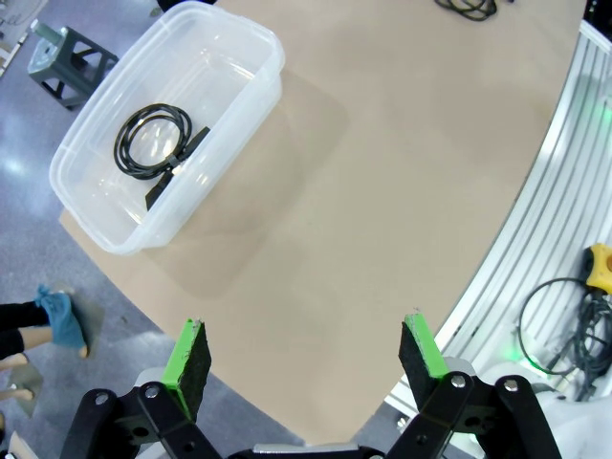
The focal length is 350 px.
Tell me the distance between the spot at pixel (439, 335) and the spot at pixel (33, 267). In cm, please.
202.8 centimeters
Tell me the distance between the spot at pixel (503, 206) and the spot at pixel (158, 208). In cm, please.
44.0 centimeters
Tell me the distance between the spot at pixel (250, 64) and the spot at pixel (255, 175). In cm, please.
17.2 centimeters
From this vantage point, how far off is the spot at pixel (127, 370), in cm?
140.5 centimeters
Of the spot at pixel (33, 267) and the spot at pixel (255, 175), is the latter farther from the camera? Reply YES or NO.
NO
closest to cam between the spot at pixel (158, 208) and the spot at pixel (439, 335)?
The spot at pixel (158, 208)
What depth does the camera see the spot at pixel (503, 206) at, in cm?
42.1 centimeters
